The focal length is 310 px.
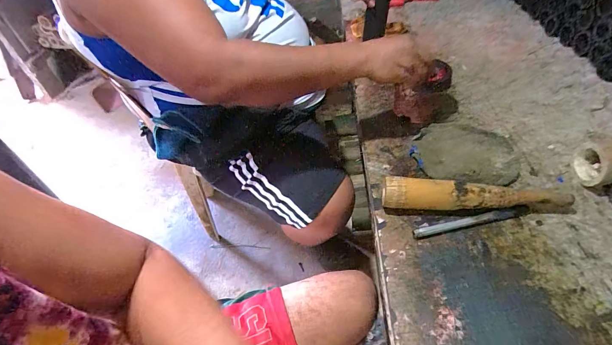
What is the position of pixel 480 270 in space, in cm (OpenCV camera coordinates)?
(24.5, 13.8, 43.5)

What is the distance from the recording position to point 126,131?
1617mm

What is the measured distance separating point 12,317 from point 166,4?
0.405 m

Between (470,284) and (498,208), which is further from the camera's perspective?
(498,208)

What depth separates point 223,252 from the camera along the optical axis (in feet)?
3.688

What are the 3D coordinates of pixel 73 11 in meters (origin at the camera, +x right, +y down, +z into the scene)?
(-0.358, -0.248, 0.491)

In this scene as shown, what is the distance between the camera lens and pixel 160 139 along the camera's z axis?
642 millimetres

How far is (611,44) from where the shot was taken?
72.1cm

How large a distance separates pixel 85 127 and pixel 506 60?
6.728 ft

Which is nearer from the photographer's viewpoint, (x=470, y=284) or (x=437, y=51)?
(x=470, y=284)

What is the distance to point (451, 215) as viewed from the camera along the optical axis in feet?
1.618

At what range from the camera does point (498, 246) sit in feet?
1.489

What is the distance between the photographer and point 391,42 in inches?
19.92

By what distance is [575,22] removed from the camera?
0.791 metres

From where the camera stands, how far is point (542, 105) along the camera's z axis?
0.652m

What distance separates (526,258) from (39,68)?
7.493 ft

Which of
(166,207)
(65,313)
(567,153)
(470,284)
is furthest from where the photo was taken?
(166,207)

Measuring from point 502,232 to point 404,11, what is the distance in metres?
0.807

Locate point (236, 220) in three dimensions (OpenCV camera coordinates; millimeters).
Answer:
(-263, 182, 1198)

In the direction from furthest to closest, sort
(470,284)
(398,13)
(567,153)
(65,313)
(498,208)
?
1. (398,13)
2. (567,153)
3. (498,208)
4. (470,284)
5. (65,313)

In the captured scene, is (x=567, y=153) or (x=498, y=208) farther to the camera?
(x=567, y=153)

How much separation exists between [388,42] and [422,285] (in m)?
0.376

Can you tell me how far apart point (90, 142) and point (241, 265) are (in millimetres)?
1333
